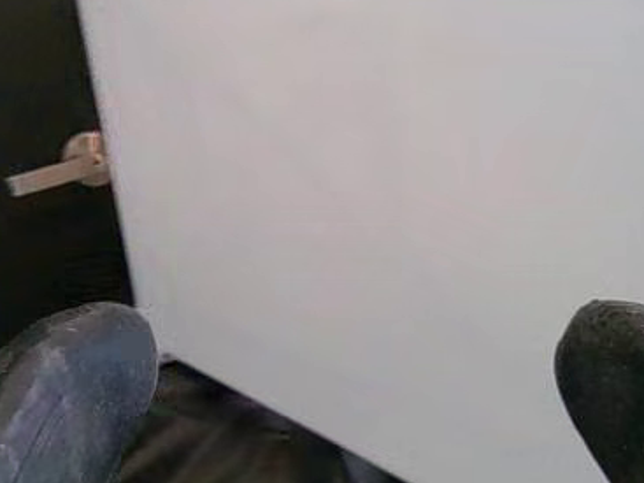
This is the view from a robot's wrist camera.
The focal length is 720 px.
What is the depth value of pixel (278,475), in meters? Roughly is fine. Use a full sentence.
The camera sees pixel (278,475) at a depth of 0.42 meters.
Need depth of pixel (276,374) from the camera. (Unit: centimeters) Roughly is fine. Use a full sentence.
Along the camera's viewing axis, pixel (276,374) is 48 centimeters out.
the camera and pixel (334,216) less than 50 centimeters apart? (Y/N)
Y
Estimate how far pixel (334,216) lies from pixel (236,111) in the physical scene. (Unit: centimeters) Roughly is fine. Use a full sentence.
Pixel (334,216) lies at a distance from pixel (236,111) of about 10 centimeters.
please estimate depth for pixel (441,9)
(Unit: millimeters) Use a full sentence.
The depth of pixel (441,9) is 291 millimeters.
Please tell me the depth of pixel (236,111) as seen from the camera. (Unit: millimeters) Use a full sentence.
The estimated depth of pixel (236,111) from the camera is 431 millimeters.
